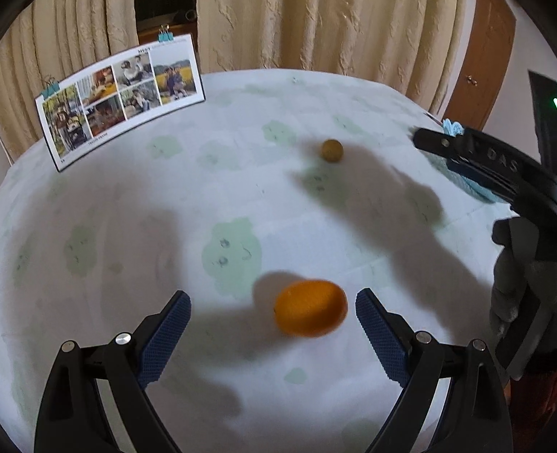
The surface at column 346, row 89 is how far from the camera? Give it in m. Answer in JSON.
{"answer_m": 0.442}

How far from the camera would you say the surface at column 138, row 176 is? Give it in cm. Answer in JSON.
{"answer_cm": 21.0}

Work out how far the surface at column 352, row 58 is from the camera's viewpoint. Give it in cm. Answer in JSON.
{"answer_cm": 68.3}

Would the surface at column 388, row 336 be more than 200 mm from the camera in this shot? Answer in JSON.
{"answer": false}

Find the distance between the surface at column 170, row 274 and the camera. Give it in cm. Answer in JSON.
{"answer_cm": 14.7}

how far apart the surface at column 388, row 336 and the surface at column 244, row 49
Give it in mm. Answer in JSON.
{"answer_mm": 741}

